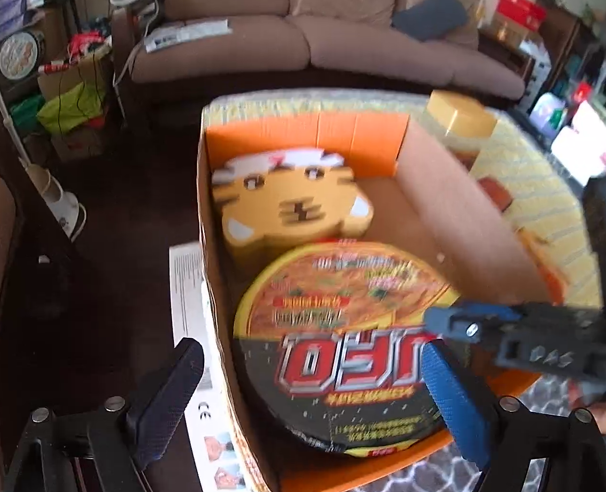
Question: How far away does the surface at (74, 217) sit from the point where this was shot? Use inches. Answer in a sentence.
Answer: Looking through the camera, the surface at (74, 217) is about 29.4 inches away.

Question: What's the distance to the surface at (253, 155) from the camera position? Use inches. Answer in a sentence.
Answer: The surface at (253, 155) sits 11.2 inches from the camera.

Question: From the viewpoint of this shot, is the surface at (473, 444) under 1 inch away?
Answer: No

